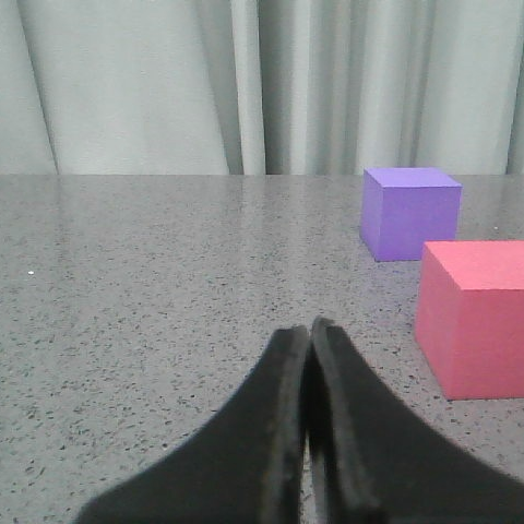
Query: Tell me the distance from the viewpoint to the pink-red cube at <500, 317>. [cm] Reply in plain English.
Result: The pink-red cube at <500, 317> sits 24.3 centimetres from the camera.
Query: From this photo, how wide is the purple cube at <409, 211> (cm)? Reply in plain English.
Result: The purple cube at <409, 211> has a width of 7.9 centimetres.
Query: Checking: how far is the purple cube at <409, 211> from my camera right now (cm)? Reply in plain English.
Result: From the lens, the purple cube at <409, 211> is about 40.0 centimetres away.
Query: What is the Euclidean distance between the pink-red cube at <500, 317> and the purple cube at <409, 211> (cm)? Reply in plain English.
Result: The segment joining the pink-red cube at <500, 317> and the purple cube at <409, 211> has a length of 16.6 centimetres.
